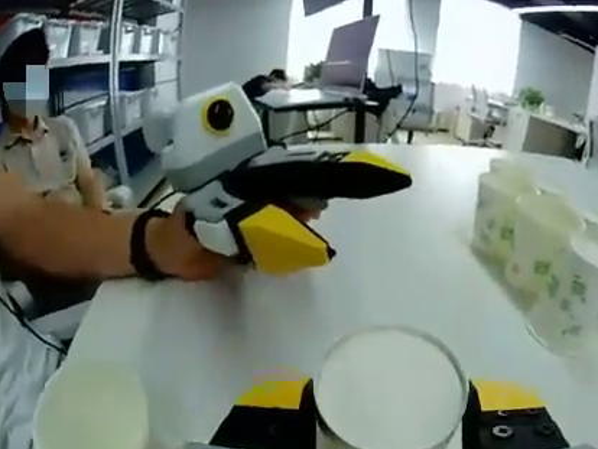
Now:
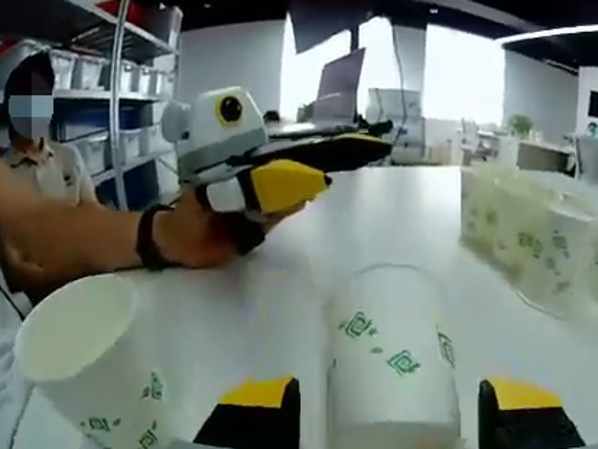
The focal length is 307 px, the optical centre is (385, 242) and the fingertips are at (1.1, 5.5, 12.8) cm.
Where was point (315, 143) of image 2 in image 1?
[316, 160]
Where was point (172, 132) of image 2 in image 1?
[156, 139]
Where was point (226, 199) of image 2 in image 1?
[215, 241]
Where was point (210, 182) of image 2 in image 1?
[197, 216]
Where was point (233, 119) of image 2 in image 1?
[223, 127]
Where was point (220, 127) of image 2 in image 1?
[208, 137]
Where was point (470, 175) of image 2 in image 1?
[489, 187]
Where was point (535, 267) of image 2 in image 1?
[548, 302]
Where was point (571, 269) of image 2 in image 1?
[585, 313]
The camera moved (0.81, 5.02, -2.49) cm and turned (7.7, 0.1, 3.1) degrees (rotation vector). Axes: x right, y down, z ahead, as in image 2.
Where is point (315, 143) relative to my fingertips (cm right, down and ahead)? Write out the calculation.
Same point in image 1: (316, 160)
Lens distortion: small
With the camera's turn undone = (316, 160) rotated by (-7.7, -0.1, -3.1) degrees = (314, 207)
Parallax in y = 207 - 143 = 64 px
Pixels from centre = 207 - 242 = -35 px
Depth = (focal length * move down - pixels from centre * move ahead) / parallax = (307 * 5.02 - (-35) * (-2.49)) / 64 = (1541.14 - 87.15) / 64 = 1453.99 / 64 = 22.7 cm
Right of the camera: about -5.5 cm
Down from the camera: about -7.8 cm
From the fingertips = (right, down, depth) - fingertips = (-5.5, -7.8, 22.7) - (1.1, 5.5, 12.8) = (-6.6, -13.3, 9.9) cm
If I closed now, would that point be between the fingertips? no
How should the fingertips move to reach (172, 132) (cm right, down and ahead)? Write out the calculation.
Same point in image 1: (156, 139)
Lens distortion: too large to triangulate
Depth: about 20.0 cm
Right of the camera: about -17.9 cm
Down from the camera: about -9.3 cm
From the fingertips = (right, down, depth) - fingertips = (-17.9, -9.3, 20.0) - (1.1, 5.5, 12.8) = (-19.0, -14.8, 7.2) cm
If I closed now, would that point be between the fingertips? no
